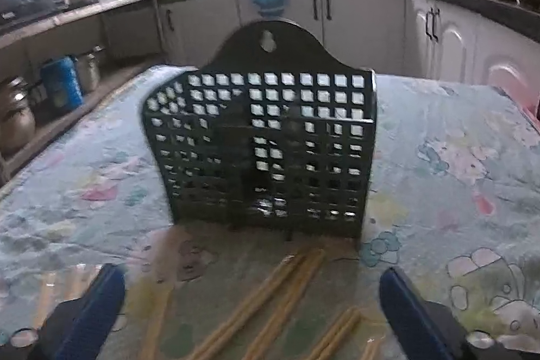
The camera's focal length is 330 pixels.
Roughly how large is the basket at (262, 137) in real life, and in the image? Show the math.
Physical span: about 17.8 cm
Edge pixels: (248, 225), (268, 20)
Apparent span = sqrt((268 - 248)^2 + (225 - 20)^2) = 206 px
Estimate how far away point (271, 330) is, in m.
0.208
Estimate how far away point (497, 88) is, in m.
0.513
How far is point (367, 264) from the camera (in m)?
0.246
